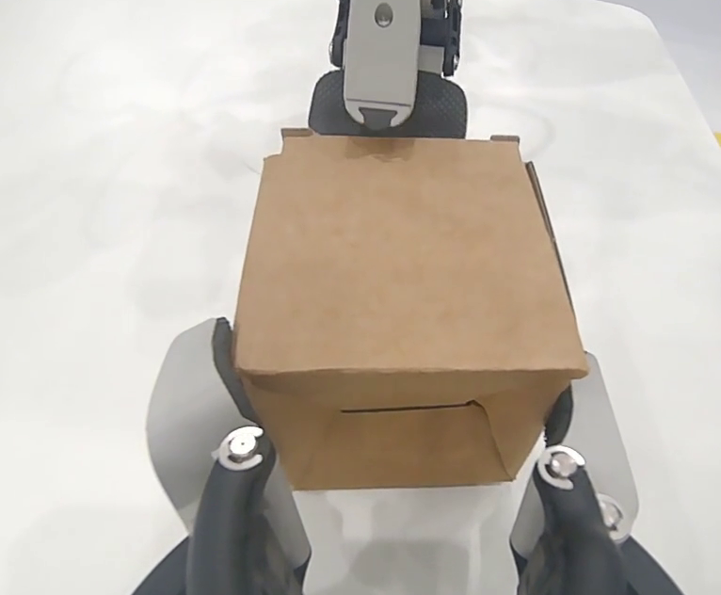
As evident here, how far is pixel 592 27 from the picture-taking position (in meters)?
0.421

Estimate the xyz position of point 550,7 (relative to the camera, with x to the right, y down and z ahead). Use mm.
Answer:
(183, -282, 444)

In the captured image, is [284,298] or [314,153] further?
[314,153]

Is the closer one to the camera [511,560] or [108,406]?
[511,560]

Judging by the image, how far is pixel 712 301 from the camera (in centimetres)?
21.5

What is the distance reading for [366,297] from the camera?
107 mm

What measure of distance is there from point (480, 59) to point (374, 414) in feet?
1.141

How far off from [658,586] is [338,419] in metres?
0.077

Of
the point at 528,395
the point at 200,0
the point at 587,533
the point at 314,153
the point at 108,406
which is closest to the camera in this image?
the point at 587,533

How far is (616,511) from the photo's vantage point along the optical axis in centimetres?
7.6

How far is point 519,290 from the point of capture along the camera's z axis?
0.106 m

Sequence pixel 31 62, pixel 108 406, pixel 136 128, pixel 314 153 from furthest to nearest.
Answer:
pixel 31 62 > pixel 136 128 > pixel 108 406 > pixel 314 153

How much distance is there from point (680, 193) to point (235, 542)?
31.9 cm

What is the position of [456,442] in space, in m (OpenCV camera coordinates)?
(0.028, 0.042, 0.125)

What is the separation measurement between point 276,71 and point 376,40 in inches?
8.93

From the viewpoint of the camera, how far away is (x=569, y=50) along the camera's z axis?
387 mm

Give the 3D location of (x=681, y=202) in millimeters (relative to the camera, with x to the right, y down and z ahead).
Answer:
(200, -61, 265)

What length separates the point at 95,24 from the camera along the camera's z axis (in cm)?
38.9

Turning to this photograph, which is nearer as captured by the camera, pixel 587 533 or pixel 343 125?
pixel 587 533

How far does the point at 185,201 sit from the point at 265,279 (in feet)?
0.544

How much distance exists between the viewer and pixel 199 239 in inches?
9.38

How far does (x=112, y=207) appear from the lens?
0.253m

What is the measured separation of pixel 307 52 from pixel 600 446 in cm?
36.0
